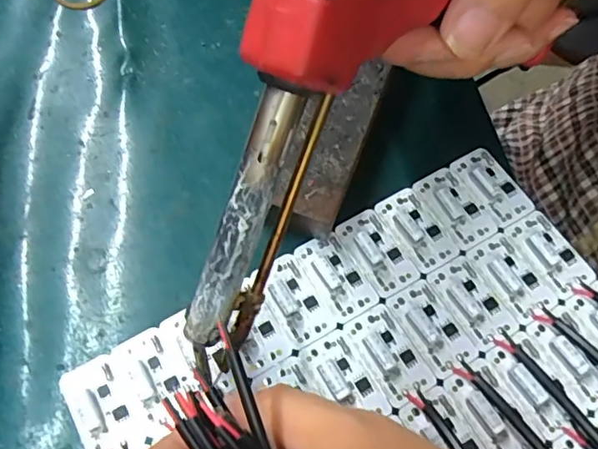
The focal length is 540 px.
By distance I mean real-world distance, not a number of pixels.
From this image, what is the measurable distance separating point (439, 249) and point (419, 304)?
0.083ft

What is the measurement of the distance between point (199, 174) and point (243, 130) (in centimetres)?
2.9

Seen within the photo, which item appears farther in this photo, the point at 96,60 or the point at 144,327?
the point at 96,60

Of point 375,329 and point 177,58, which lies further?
point 177,58

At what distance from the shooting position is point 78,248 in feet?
0.702

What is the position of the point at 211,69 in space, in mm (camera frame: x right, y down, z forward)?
(-42, -74, 255)

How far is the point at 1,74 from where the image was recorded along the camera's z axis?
0.804ft

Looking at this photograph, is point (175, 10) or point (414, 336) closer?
point (414, 336)

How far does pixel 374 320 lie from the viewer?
21.0 cm

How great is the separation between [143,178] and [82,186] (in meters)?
0.026

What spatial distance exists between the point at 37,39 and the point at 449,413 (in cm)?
24.6

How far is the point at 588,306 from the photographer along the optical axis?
0.713ft

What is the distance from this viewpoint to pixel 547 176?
0.983 ft

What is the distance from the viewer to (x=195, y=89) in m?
0.249

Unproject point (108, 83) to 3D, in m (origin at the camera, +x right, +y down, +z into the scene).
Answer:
(-0.089, -0.066, 0.246)

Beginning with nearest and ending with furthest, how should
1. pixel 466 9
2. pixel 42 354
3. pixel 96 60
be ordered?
1. pixel 466 9
2. pixel 42 354
3. pixel 96 60

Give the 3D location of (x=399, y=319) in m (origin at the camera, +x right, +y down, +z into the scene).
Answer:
(0.038, 0.036, 0.211)

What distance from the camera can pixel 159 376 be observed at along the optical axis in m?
0.195

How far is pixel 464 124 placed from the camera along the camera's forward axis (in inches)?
9.75

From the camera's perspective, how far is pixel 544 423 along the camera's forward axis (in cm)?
20.0

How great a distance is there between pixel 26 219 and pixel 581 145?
10.31 inches

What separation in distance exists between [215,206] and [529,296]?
5.06 inches

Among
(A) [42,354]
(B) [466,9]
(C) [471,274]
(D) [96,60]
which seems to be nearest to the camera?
(B) [466,9]
